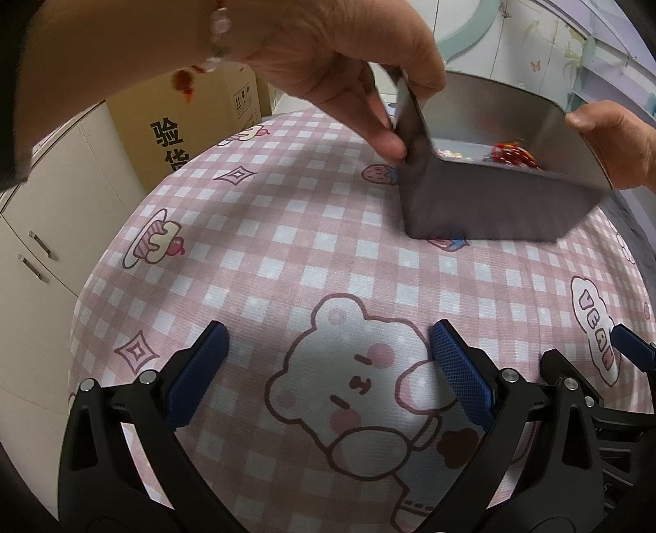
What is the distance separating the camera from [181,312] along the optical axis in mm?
115

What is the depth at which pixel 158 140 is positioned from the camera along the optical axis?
2.030 ft

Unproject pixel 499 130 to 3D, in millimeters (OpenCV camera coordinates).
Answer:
(174, -125, 194)

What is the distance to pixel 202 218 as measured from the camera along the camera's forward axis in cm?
15.5

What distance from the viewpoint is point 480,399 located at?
62mm

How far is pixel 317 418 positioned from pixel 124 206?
3.224 feet

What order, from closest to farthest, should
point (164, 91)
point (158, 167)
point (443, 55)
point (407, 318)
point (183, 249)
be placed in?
1. point (407, 318)
2. point (183, 249)
3. point (164, 91)
4. point (158, 167)
5. point (443, 55)

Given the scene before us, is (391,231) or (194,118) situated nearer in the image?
(391,231)

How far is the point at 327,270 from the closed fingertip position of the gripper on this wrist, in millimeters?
25

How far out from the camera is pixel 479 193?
0.11m

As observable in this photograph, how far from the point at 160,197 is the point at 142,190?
871 mm

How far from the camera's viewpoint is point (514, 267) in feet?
0.44

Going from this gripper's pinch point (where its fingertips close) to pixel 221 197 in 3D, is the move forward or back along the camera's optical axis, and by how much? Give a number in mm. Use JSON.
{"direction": "forward", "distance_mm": 37}

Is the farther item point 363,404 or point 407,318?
point 407,318

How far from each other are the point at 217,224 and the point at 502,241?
0.19 m

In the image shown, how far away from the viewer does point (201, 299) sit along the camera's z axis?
0.12 m

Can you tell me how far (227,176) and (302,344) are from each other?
0.469 ft

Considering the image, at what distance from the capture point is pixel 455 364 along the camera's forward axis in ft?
0.27

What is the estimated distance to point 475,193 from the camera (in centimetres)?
11.0

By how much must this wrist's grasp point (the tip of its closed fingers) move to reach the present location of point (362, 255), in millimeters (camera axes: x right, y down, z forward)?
(18, -33, 8)

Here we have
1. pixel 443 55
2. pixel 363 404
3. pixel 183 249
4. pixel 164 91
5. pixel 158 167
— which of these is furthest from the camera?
pixel 443 55

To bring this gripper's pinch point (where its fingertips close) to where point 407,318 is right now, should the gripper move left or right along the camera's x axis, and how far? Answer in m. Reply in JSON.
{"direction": "right", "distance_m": 0.038}

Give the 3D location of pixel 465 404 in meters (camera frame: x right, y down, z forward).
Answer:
(0.050, 0.056, 0.070)

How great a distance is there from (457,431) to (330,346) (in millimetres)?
73

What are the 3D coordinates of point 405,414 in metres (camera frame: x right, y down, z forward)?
(0.032, 0.069, 0.089)

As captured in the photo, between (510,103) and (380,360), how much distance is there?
0.25 meters

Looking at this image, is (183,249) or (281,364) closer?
(281,364)
